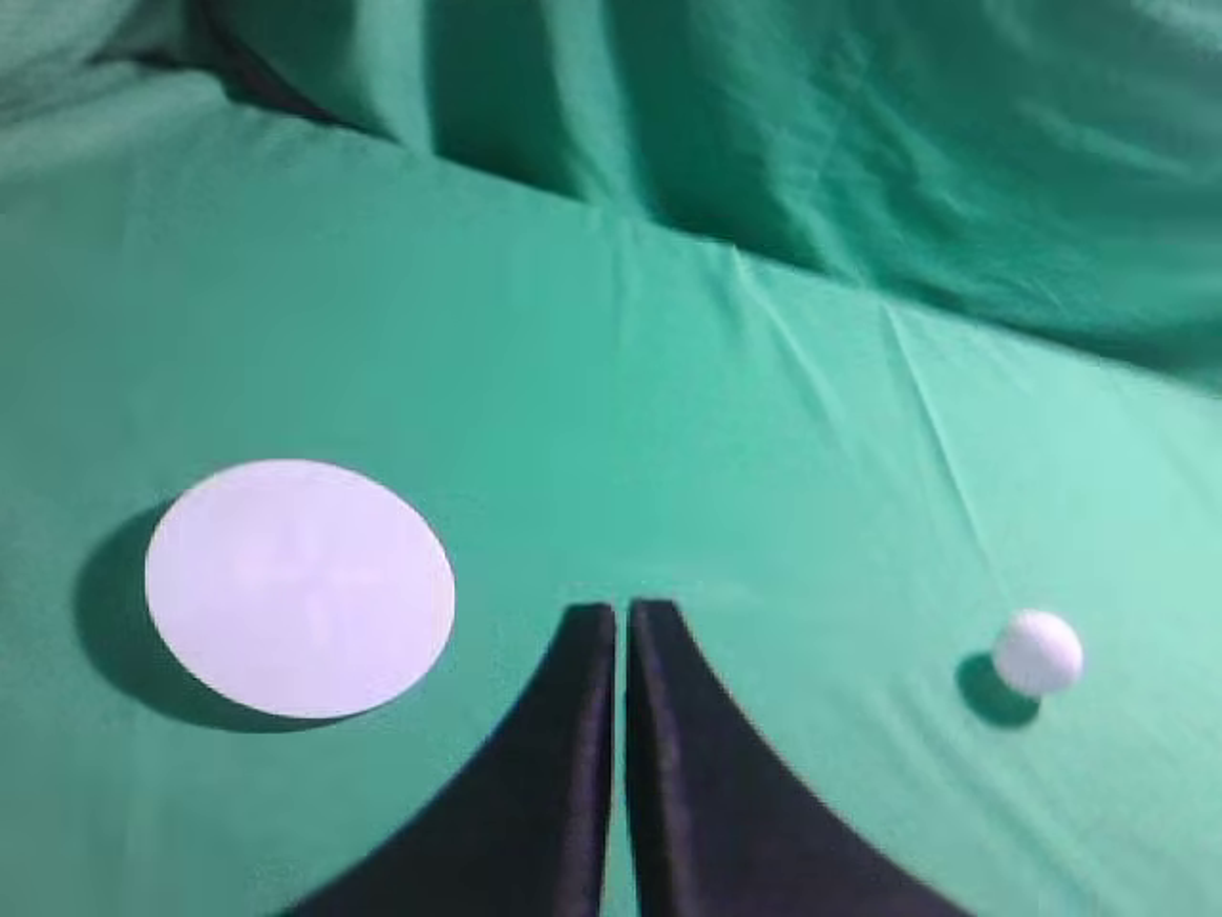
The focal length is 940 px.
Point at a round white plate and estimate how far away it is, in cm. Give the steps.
Pixel: (300, 585)
Opposite edges: (144, 589), (453, 589)
Size in the image = 453 - 144 = 309 px
Actual size ~ 11.5 cm
Depth = focal length * actual size / size in the image = 940 * 11.5 / 309 = 35.0 cm
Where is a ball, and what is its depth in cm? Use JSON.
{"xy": [1037, 654], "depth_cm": 43.4}
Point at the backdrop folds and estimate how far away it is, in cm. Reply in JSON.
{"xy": [802, 134], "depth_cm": 69.9}
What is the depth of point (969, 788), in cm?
41.0
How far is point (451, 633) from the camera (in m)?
0.382
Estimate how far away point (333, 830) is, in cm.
31.1
